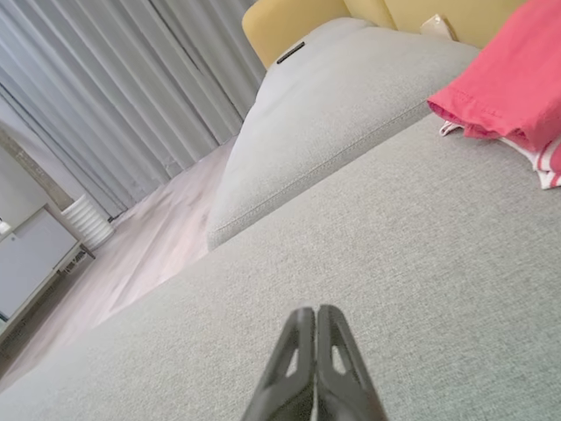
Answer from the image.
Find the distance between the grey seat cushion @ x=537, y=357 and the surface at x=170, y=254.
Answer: around 2.05 m
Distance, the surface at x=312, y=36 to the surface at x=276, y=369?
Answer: around 2.45 m
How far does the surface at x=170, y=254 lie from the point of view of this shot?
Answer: around 2.11 m
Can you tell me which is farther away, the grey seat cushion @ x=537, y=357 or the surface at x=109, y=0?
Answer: the surface at x=109, y=0
